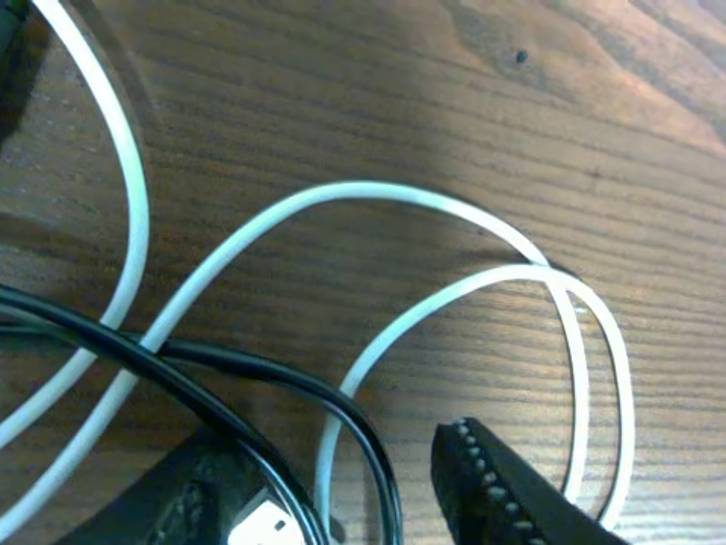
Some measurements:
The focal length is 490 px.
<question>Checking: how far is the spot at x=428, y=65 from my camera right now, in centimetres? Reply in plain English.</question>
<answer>The scene depth at the spot at x=428, y=65 is 11.2 cm.</answer>
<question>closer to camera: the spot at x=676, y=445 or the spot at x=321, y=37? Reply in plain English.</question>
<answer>Of the two, the spot at x=676, y=445 and the spot at x=321, y=37, the one nearest the camera is the spot at x=321, y=37.</answer>
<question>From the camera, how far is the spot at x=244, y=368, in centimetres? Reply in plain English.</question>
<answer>The spot at x=244, y=368 has a depth from the camera of 9.3 cm.</answer>
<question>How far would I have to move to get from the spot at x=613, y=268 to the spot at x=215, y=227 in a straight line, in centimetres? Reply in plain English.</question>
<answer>Taking depth into account, the spot at x=613, y=268 and the spot at x=215, y=227 are 10.7 cm apart.</answer>
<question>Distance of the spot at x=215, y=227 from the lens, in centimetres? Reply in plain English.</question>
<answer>The camera is separated from the spot at x=215, y=227 by 9.5 cm.</answer>
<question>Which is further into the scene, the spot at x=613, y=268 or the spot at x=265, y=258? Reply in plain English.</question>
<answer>When the spot at x=613, y=268 and the spot at x=265, y=258 are compared by camera distance, the farther is the spot at x=613, y=268.</answer>
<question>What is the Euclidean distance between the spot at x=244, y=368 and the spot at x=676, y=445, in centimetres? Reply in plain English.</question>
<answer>The distance separating the spot at x=244, y=368 and the spot at x=676, y=445 is roughly 13.6 cm.</answer>
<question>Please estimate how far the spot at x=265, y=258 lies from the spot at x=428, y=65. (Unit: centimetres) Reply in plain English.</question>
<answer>Taking depth into account, the spot at x=265, y=258 and the spot at x=428, y=65 are 5.8 cm apart.</answer>
